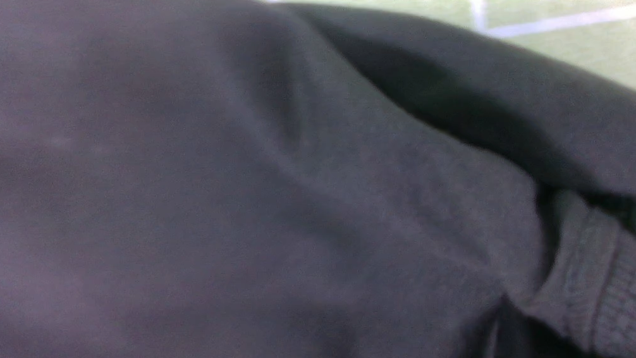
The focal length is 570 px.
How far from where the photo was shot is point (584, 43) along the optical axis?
0.136 meters

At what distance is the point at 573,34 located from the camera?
0.136 metres

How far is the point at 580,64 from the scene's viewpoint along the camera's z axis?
0.138 metres

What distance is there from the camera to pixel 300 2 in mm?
142

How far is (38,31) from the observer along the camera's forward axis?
0.491 ft

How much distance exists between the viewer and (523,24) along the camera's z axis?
136 mm
